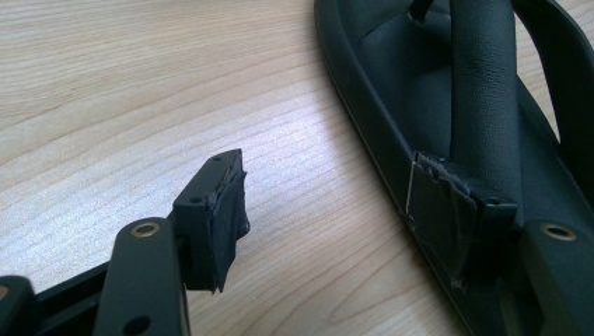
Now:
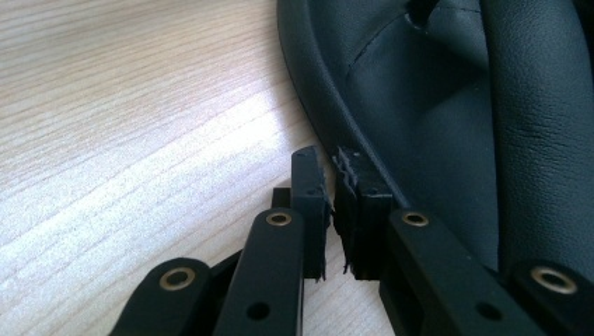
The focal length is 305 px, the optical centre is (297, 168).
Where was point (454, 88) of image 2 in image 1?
[436, 71]
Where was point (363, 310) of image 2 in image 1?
[347, 211]
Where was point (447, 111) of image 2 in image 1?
[428, 86]
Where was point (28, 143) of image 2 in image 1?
[132, 63]
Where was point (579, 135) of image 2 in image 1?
[504, 78]
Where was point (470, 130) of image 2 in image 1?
[446, 103]
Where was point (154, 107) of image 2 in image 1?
[213, 54]
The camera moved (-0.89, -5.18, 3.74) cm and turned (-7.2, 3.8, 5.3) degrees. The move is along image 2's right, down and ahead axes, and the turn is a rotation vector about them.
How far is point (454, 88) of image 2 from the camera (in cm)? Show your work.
Same point in image 1: (436, 71)
Lens distortion: small
Corrected for the turn = (436, 71) rotated by (7.2, -3.8, -5.3) degrees = (407, 18)
Shift in y = 18 - 88 = -70 px
Pixels from centre = 18 - 168 = -150 px
Depth = (focal length * move down - pixels from centre * move ahead) / shift = (305 * (-5.18) - (-150) * 3.74) / (-70) = (-1579.9 - (-561)) / (-70) = -1018.9 / (-70) = 14.6 cm
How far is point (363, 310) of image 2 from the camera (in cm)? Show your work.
Same point in image 1: (347, 211)
Lens distortion: small
Corrected for the turn = (347, 211) rotated by (7.2, -3.8, -5.3) degrees = (328, 168)
Shift in y = 168 - 310 = -142 px
Pixels from centre = 168 - 168 = 0 px
Depth = (focal length * move down - pixels from centre * move ahead) / shift = (305 * (-5.18) - 0 * 3.74) / (-142) = (-1579.9 - 0) / (-142) = -1579.9 / (-142) = 11.1 cm
